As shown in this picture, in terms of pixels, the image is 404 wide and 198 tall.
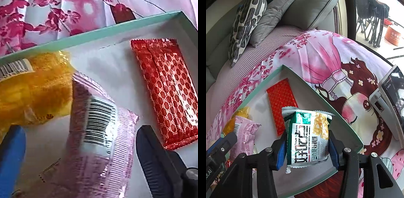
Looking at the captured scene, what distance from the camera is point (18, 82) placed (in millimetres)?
154

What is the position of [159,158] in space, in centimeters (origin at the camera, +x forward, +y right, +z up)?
(9.3, 2.6, -2.6)

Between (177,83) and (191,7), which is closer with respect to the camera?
(177,83)

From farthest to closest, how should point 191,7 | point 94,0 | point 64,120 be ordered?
point 191,7
point 94,0
point 64,120

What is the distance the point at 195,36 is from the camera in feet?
0.785

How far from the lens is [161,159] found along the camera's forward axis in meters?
0.092

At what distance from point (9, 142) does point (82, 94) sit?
2.77 inches

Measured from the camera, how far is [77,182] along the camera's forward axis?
127 millimetres

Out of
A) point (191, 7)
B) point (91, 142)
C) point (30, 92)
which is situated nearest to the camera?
point (91, 142)

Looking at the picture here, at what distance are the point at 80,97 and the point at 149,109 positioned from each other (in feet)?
0.287

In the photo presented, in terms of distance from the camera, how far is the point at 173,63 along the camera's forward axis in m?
0.233

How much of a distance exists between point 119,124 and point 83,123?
0.024 metres

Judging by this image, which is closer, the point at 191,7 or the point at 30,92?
the point at 30,92

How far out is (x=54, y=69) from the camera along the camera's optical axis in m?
0.168

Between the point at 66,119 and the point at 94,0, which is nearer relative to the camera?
the point at 66,119

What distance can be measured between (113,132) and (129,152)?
0.018 m

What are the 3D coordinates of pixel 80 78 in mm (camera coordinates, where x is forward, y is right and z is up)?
(166, -14, 15)

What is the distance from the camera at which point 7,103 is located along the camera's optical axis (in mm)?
151

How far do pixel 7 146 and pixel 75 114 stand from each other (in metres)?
0.064

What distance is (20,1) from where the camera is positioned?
0.761 feet

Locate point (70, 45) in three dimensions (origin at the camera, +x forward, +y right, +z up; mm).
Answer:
(204, -25, 48)

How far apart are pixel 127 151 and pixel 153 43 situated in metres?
0.141

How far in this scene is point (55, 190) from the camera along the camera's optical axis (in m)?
0.129
